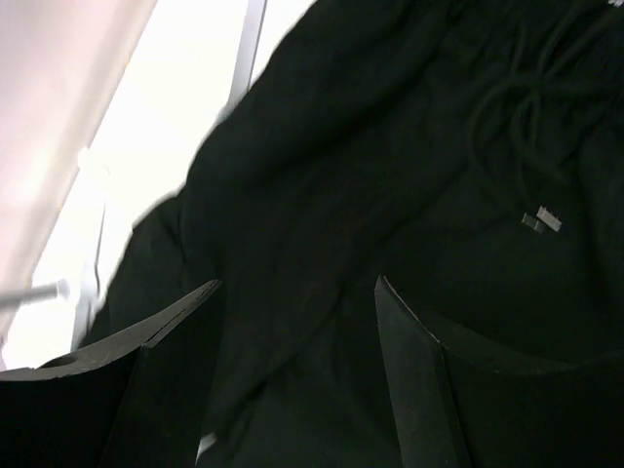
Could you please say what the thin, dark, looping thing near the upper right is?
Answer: It looks like a dark cord lying on the fabric.
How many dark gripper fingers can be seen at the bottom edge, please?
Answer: There are two gripper fingers.
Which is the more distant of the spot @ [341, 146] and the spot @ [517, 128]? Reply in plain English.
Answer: From the camera's viewpoint, the farther of the spot @ [341, 146] and the spot @ [517, 128] is the spot @ [341, 146].
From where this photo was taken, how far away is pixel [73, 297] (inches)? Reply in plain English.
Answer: In camera coordinates, pixel [73, 297] has a depth of 20.6 inches.
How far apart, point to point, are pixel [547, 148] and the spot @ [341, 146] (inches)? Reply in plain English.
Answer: A string stretched from pixel [547, 148] to the spot @ [341, 146] would measure 5.2 inches.
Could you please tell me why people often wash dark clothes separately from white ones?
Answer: Dye from dark clothes can run in the wash and stain white ones.
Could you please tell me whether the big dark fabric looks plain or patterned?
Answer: Plain
